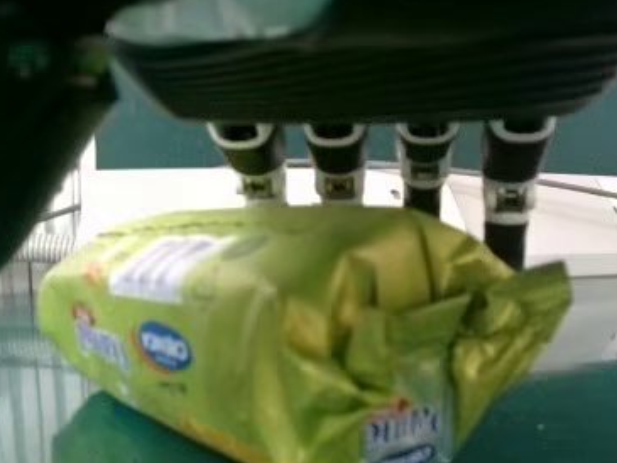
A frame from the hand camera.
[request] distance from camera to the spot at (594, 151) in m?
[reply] 0.641 metres
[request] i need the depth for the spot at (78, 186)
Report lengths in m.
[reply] 0.547 metres
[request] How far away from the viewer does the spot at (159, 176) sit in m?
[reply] 0.530 metres
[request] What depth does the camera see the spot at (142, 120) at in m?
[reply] 0.561 metres
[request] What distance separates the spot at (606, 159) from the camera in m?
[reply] 0.643 metres
